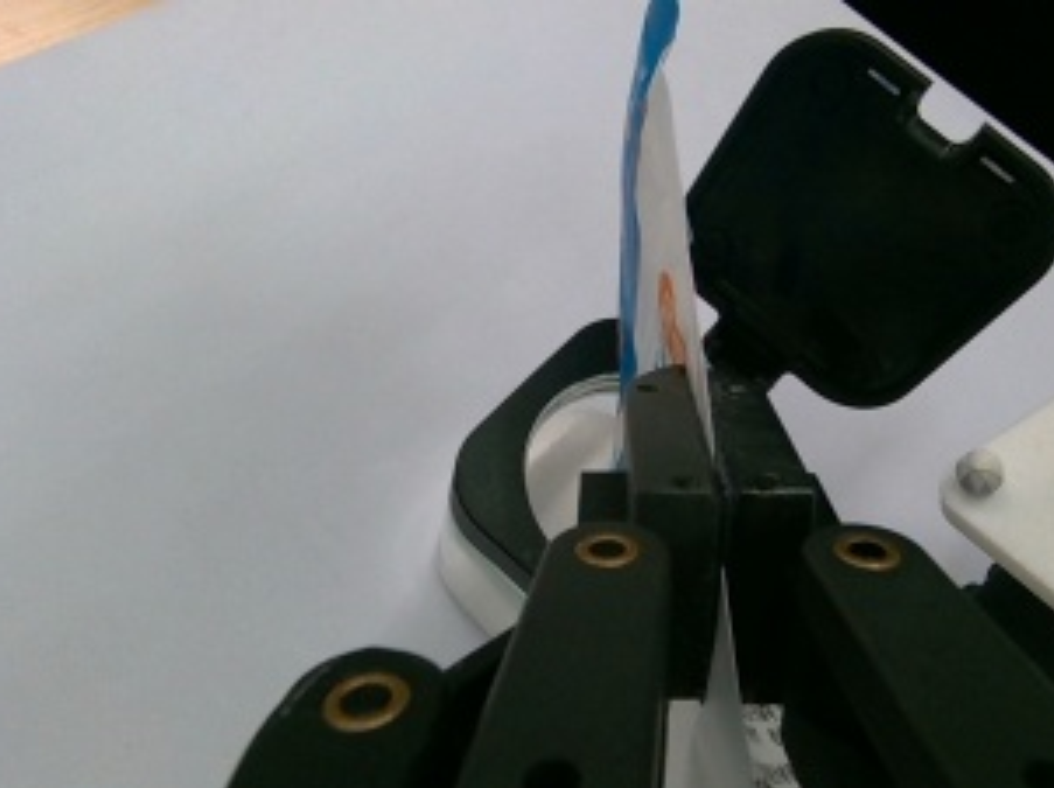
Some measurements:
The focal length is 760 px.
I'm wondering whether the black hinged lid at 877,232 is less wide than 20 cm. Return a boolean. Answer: true
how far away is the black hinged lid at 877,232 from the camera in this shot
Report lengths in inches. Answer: 6.7 in
